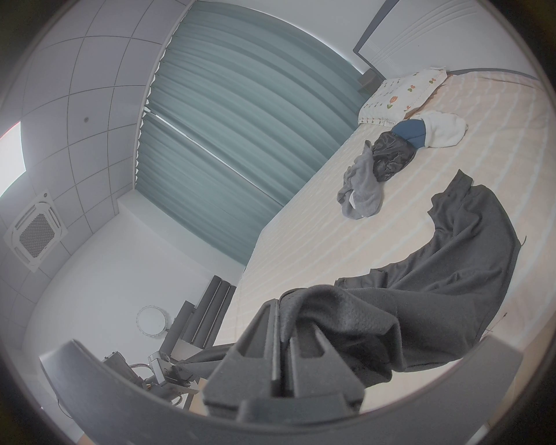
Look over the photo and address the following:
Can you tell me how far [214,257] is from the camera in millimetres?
2665

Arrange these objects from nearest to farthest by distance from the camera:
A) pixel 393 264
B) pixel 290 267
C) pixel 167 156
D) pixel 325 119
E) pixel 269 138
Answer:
pixel 393 264
pixel 290 267
pixel 325 119
pixel 269 138
pixel 167 156

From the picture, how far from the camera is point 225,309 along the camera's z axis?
7.252ft

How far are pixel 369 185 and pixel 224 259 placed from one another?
2.82 m

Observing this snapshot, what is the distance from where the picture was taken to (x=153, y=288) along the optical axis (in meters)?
1.94

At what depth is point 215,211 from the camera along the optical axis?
7.328ft

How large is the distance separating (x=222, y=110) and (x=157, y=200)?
6.913 feet

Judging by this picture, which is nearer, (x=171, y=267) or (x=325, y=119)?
(x=325, y=119)

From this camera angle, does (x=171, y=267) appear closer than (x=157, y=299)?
No

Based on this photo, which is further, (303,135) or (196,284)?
(196,284)

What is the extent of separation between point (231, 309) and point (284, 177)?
1452mm

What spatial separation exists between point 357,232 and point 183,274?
2907mm

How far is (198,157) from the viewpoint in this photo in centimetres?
174.5

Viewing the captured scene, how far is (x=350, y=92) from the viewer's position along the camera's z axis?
3.537 ft

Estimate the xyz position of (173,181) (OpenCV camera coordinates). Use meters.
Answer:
(-1.656, -0.659, 2.034)

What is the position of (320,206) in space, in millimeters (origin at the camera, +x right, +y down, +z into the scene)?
(235, -91, 796)

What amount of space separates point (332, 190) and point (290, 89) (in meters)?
1.20

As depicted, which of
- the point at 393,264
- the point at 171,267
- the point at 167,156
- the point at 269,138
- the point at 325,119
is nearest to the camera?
the point at 393,264

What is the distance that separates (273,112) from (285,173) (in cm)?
68.3

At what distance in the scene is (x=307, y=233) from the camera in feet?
2.44

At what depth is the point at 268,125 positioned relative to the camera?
1.41 m

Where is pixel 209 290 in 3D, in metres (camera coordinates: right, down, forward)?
(-1.139, 1.134, 2.262)

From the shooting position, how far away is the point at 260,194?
192.0 cm
